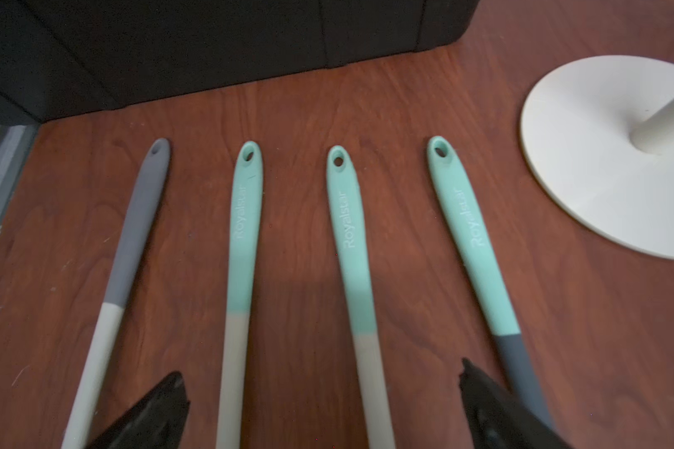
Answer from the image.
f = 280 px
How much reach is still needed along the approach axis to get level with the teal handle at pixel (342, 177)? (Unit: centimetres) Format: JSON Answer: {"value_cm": 10.5}
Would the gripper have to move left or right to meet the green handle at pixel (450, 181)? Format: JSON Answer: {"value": "right"}
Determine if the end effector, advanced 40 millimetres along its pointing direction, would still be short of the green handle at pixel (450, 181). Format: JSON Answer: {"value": true}
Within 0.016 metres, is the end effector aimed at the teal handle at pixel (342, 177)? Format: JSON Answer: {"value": false}
